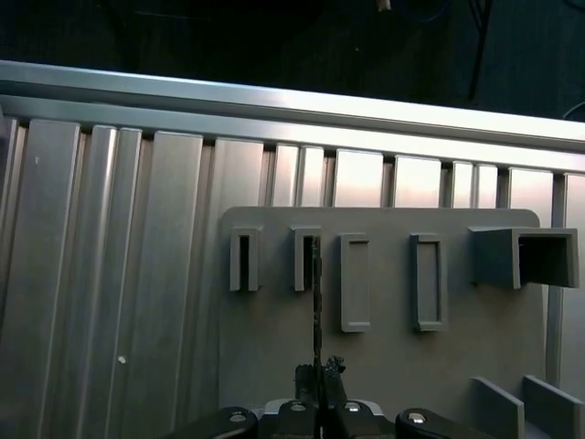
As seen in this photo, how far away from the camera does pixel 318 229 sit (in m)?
0.21

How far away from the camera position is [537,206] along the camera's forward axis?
9.55 inches

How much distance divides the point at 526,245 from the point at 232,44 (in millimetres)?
1041

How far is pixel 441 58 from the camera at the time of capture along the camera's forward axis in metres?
1.09

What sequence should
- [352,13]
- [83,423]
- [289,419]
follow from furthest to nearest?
[352,13] → [83,423] → [289,419]

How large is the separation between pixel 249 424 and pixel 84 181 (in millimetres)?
190

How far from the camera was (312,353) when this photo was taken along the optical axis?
223 millimetres

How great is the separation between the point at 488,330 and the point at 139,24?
1.20 meters

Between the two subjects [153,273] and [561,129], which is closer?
[153,273]

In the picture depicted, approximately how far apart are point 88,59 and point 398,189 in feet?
3.75

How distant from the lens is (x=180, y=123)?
0.23m

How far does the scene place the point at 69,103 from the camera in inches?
8.96

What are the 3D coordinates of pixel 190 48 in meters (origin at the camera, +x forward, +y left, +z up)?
(1.051, 0.294, 0.513)

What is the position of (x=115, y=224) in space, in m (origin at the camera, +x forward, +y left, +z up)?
(0.226, 0.110, 0.000)

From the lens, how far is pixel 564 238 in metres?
0.20

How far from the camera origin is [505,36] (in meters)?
1.11

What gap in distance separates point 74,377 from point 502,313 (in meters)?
0.27

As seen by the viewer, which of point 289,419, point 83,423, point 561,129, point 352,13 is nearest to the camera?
point 289,419

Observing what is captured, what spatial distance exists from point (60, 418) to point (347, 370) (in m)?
0.18

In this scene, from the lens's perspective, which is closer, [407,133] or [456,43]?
[407,133]

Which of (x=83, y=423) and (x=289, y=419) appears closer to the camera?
(x=289, y=419)

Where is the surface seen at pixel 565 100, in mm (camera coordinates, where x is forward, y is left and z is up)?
(1115, -853, 387)

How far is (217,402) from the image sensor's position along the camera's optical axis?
224 millimetres
